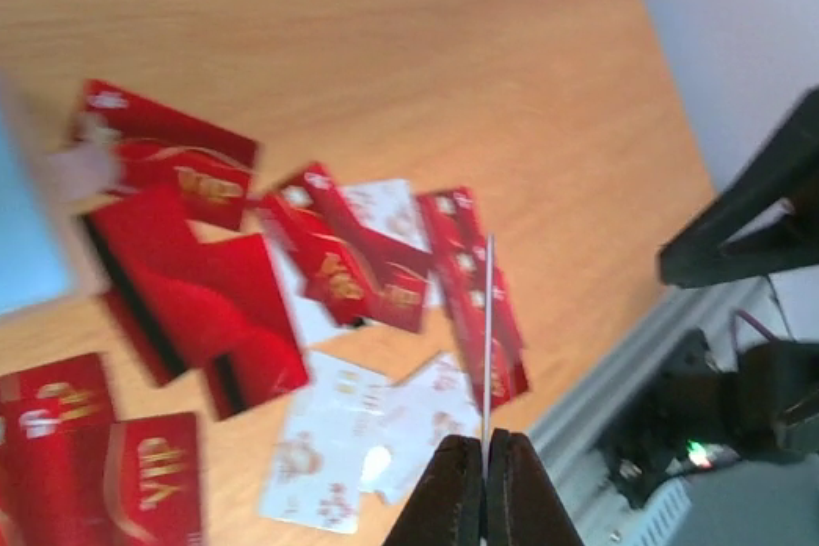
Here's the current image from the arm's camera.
<question>Seen from the reverse side of a transparent slide of this photo, which side of the white VIP card at (330, 430) is the red credit card at (162, 145) on: left or right?
[A] right
[B] left</question>
<answer>A</answer>
<question>In a NumPy image array indexed as img[row, col] with row 0 at the top, is the row index of the red credit card at (162, 145) smaller than that of the white VIP card at (330, 430)?
[A] yes
[B] no</question>
<answer>A</answer>
